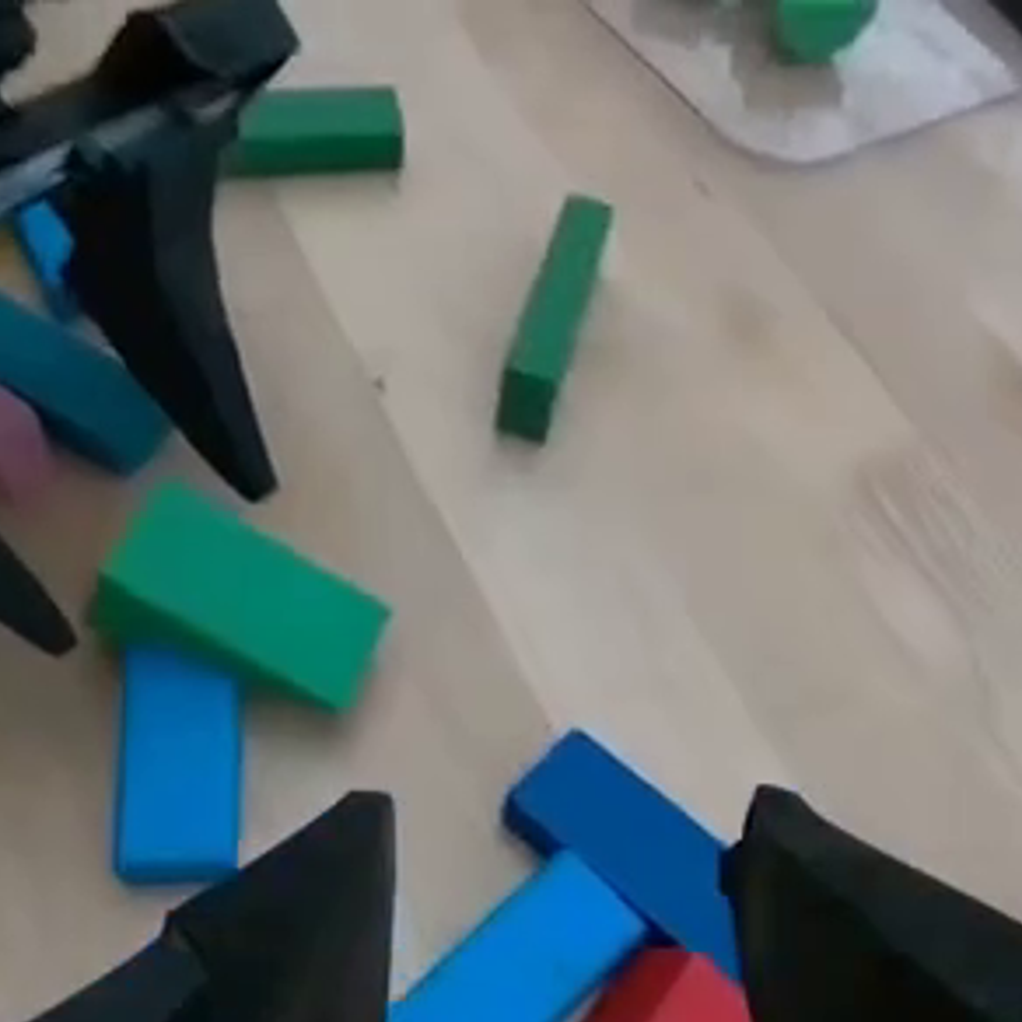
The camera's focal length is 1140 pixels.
Name the side of the dark blue block seen at 589,810 where the green block seen at 208,593 isn't, left or right. Answer in JSON. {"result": "right"}
For a loop over y counting up from 0 in top-left-origin pixel coordinates, which is reached first, the dark blue block seen at 589,810 or the green block seen at 208,593? Answer in JSON. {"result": "the green block"}
Would nudging the green block seen at 208,593 leftward in the camera's view give it more room from the dark blue block seen at 589,810? Answer in JSON. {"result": "yes"}
